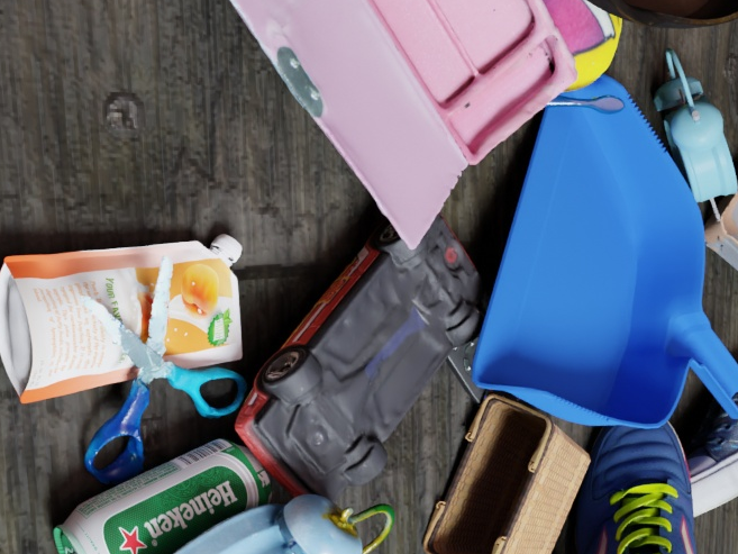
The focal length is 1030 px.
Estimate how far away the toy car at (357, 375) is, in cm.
58.2
